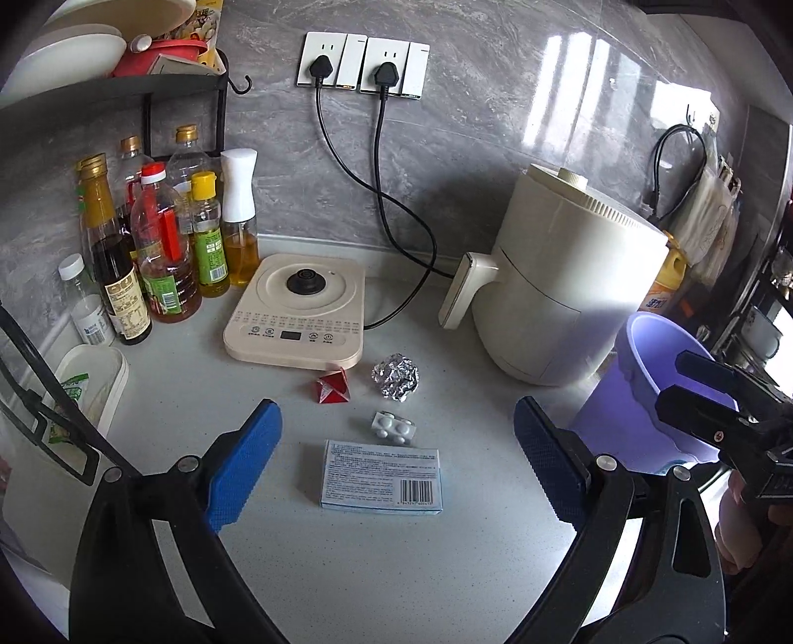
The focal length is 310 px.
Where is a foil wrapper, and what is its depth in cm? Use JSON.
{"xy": [395, 374], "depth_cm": 31.8}
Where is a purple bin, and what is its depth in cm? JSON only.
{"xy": [618, 421], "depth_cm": 22.0}
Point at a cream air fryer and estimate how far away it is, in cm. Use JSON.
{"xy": [574, 262], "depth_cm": 27.2}
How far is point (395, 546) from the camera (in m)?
0.206
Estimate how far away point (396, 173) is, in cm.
42.2
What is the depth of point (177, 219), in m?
0.286
